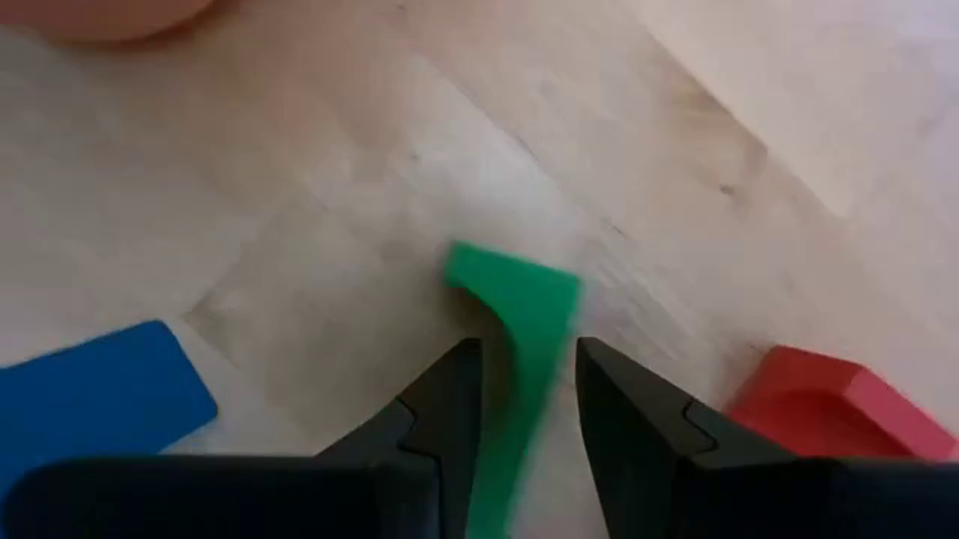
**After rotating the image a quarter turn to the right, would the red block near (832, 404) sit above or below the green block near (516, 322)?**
Below

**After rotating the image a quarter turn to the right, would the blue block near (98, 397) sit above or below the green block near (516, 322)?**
Above

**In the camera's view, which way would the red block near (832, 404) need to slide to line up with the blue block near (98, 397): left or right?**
Left

